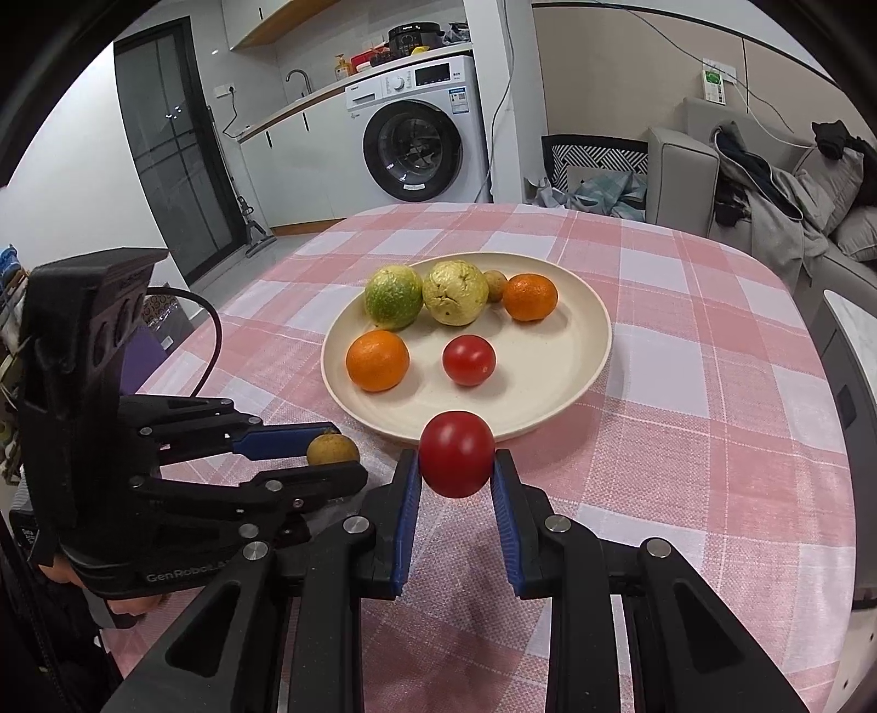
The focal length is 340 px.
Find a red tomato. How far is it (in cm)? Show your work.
Position in the image: (458, 446)
Endpoints: (451, 497), (461, 411)
Size in pixels = √((461 - 451)² + (497 - 411)²) = 87 px
True size ≈ 3.0 cm
Distance = focal length × true size / size in pixels = 340 × 3.0 / 87 = 11.7 cm
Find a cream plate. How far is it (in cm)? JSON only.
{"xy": [549, 360], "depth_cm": 21.5}
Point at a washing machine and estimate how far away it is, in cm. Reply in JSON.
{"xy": [427, 97], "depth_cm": 96.4}
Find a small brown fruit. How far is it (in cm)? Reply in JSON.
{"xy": [494, 278], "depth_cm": 25.1}
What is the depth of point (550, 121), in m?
1.293
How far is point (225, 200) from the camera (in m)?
1.694
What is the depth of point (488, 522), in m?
0.151
